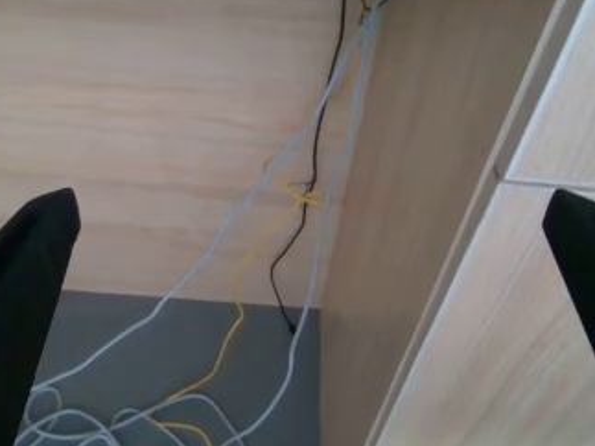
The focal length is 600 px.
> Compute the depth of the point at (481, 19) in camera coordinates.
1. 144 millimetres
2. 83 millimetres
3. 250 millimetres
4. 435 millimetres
4. 435 millimetres
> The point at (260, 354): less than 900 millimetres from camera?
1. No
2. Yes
1. No
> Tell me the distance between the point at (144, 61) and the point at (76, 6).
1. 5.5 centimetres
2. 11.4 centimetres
2. 11.4 centimetres
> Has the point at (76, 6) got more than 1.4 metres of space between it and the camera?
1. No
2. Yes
1. No
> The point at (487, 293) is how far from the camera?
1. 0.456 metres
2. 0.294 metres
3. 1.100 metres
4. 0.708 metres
1. 0.456 metres
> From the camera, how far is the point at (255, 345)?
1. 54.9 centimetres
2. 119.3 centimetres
2. 119.3 centimetres
